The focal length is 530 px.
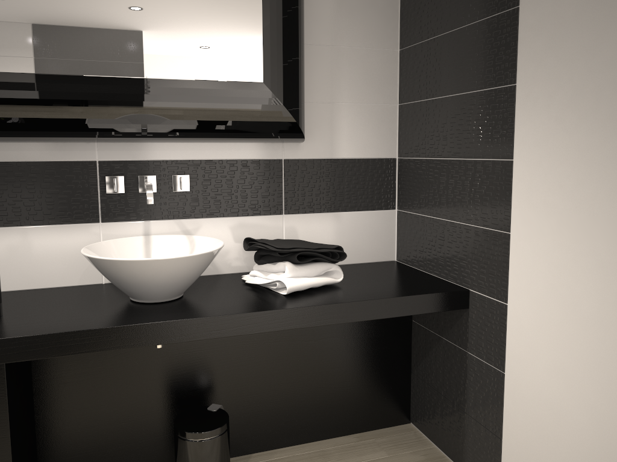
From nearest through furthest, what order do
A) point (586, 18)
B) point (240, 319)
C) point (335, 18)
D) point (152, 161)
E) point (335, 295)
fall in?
point (586, 18) < point (240, 319) < point (335, 295) < point (152, 161) < point (335, 18)

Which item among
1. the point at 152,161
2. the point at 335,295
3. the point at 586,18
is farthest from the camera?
the point at 152,161

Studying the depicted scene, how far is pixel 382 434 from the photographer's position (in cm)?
273

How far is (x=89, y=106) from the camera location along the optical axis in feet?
6.93

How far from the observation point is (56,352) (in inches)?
69.9

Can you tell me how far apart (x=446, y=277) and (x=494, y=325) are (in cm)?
37

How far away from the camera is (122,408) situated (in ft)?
7.66

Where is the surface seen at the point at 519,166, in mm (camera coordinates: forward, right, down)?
(1987, 784, -173)

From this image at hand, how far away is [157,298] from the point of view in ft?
6.84

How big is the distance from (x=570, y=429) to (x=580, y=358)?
259 millimetres

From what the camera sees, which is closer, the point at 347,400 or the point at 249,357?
the point at 249,357

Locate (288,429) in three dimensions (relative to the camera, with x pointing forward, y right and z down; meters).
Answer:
(2.61, -0.10, 1.06)

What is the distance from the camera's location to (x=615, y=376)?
1630 mm

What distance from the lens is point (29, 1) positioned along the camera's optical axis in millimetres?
1988

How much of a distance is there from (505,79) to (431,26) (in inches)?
23.9

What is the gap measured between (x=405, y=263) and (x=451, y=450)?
0.92m

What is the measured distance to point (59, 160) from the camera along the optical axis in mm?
2314

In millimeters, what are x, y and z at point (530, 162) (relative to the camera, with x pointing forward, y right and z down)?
(1931, 803, -186)

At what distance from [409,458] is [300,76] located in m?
1.86

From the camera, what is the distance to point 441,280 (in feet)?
8.10

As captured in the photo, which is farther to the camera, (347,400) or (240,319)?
(347,400)

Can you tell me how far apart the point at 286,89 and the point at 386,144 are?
710 mm

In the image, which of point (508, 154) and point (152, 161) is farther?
point (152, 161)
